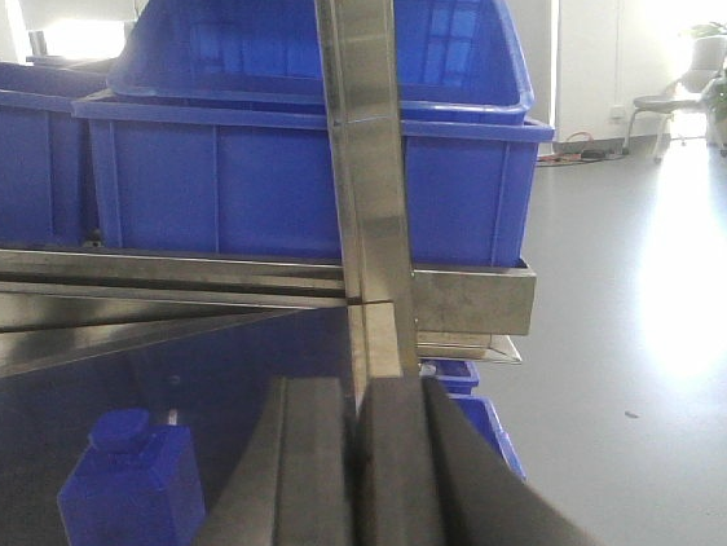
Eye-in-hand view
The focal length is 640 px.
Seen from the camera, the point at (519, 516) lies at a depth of 7.7 cm.
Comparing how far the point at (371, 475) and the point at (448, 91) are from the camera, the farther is the point at (448, 91).
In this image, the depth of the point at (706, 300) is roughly 214.1 cm.
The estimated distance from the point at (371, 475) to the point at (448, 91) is 88.7 cm.
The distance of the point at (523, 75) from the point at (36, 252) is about 52.5 cm.
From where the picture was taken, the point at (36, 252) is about 63.3 cm away.
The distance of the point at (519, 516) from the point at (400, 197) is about 50.3 cm.
